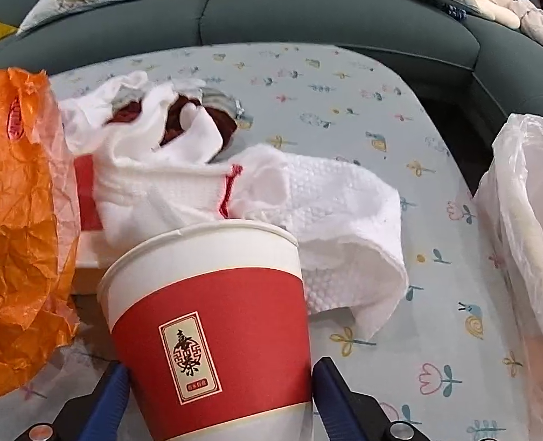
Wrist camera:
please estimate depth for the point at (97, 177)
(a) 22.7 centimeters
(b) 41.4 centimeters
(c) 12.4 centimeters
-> c
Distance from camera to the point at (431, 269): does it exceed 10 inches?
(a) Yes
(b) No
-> b
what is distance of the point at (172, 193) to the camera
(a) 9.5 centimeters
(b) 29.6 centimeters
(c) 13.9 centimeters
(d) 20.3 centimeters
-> c
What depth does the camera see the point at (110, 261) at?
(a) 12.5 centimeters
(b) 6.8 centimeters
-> a
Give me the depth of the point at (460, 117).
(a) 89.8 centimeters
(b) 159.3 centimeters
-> a
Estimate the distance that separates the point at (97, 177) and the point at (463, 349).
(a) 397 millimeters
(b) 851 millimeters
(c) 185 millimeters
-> c
